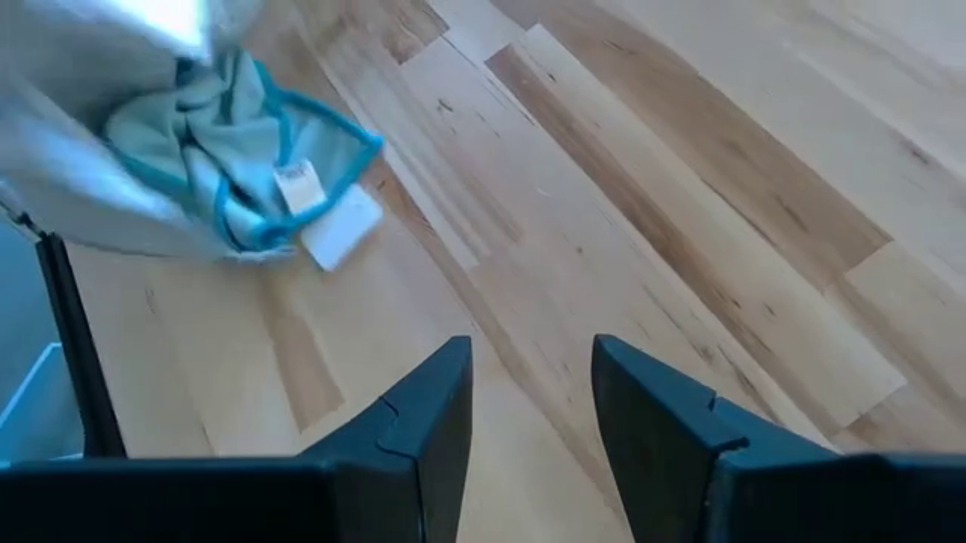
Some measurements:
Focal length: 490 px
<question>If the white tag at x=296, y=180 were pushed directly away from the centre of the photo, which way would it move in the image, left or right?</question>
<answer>Left</answer>
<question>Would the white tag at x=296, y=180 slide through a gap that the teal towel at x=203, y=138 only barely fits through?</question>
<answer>Yes</answer>
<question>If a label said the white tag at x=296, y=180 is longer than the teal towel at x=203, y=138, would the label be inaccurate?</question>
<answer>Yes</answer>
